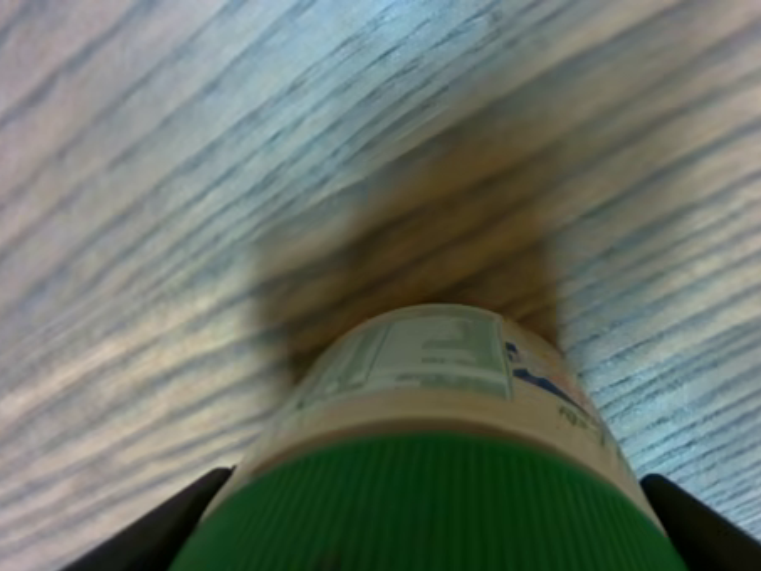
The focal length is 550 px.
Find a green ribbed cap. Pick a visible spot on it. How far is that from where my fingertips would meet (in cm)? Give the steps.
Where the fingertips would meet: pixel (442, 500), depth ≈ 9.5 cm
Green ribbed cap: pixel (424, 518), depth ≈ 5.7 cm
Forward = object depth - fingertip depth = 5.7 - 9.5 = -3.8 cm
Right of the fingertips ≈ -0.2 cm
Down from the fingertips ≈ -1.2 cm
Straight-line distance = √(forward² + right² + down²) = √((-3.8)² + (-0.2)² + (-1.2)²) = 4.0 cm
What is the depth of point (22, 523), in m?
0.141
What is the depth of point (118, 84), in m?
0.106
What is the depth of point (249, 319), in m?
0.122
